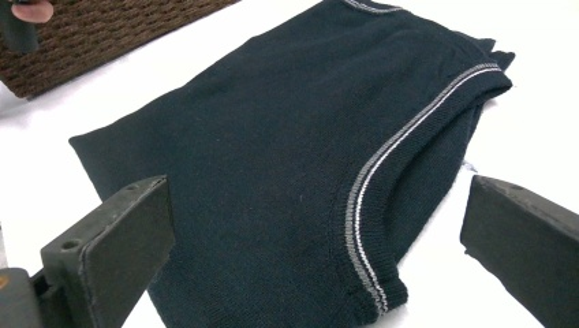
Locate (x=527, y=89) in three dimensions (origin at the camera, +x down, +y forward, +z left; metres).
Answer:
(-0.056, 0.224, -0.182)

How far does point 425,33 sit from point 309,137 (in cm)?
14.9

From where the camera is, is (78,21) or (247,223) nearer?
(247,223)

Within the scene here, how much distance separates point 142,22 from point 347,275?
42.1cm

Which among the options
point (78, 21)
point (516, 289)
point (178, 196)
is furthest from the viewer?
point (78, 21)

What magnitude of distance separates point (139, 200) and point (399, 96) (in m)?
0.20

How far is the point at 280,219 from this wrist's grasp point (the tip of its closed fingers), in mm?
70

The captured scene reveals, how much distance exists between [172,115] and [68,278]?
0.23 metres

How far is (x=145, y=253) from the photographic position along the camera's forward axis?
0.08 m

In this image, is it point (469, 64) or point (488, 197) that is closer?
point (488, 197)

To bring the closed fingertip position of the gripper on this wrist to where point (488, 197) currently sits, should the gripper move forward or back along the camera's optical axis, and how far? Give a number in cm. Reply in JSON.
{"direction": "back", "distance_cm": 3.2}

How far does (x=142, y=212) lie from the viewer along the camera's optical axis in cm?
7.6

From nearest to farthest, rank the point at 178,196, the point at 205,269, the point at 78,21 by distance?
the point at 205,269
the point at 178,196
the point at 78,21

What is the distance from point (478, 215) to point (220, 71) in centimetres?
26.8

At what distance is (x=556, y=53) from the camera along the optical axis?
0.815 feet

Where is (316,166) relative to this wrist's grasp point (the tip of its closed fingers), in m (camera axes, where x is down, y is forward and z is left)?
(-0.005, 0.082, -0.009)

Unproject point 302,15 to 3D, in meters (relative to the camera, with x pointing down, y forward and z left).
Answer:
(-0.170, 0.340, -0.016)

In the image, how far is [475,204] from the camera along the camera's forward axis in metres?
0.09

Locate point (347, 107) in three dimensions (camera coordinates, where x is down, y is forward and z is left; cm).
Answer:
(-4.3, 22.7, -4.5)

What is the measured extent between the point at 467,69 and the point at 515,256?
0.618ft

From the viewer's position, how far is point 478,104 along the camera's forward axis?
21.2 centimetres

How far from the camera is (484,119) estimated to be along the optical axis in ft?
0.69

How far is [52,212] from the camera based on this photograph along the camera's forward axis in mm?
223

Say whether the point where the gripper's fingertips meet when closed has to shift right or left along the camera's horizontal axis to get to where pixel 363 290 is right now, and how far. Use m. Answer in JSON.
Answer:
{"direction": "right", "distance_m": 0.025}

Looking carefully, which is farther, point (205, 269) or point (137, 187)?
point (205, 269)

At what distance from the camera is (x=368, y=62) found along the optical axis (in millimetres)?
256

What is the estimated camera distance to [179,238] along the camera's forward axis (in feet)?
0.60
